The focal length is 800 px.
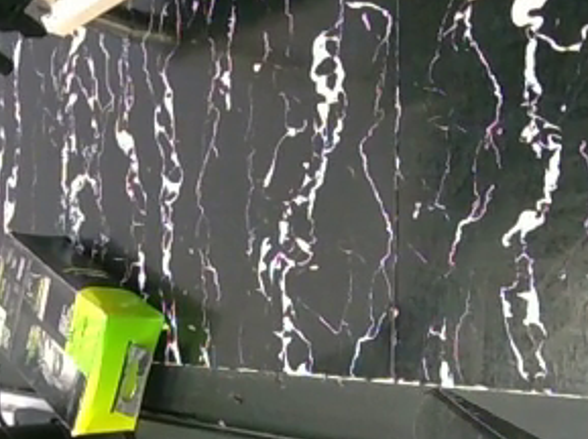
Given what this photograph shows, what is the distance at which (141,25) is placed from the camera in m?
0.63

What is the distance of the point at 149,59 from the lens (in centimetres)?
62.1

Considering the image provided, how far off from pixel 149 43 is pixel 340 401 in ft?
1.06

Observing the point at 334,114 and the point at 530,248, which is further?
the point at 334,114

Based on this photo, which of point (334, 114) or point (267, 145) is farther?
point (267, 145)

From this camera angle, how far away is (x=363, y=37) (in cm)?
46.6

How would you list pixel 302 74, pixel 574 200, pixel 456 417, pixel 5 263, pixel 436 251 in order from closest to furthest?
pixel 456 417
pixel 574 200
pixel 436 251
pixel 302 74
pixel 5 263

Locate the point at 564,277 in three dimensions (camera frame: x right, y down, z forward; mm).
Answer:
(118, 27, 367)

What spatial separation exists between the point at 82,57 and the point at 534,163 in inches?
17.52

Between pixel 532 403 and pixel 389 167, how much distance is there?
0.473 feet

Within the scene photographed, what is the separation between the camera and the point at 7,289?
654mm

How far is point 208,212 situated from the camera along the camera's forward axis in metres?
0.55

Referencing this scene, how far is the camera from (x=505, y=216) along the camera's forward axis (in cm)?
39.1

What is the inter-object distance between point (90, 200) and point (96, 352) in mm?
170

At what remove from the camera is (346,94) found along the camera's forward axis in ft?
1.54

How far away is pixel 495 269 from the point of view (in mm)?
391

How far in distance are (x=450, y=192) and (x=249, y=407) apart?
196 mm

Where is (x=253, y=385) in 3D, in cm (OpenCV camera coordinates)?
(-2.6, 10.7, 50.7)

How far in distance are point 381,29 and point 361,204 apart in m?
0.10

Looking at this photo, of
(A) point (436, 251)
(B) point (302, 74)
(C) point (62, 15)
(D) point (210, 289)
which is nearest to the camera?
(A) point (436, 251)

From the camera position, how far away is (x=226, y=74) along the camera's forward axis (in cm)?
55.0

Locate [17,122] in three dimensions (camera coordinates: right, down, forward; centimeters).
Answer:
(-27.6, -9.7, 78.3)

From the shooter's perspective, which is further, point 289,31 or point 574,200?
point 289,31
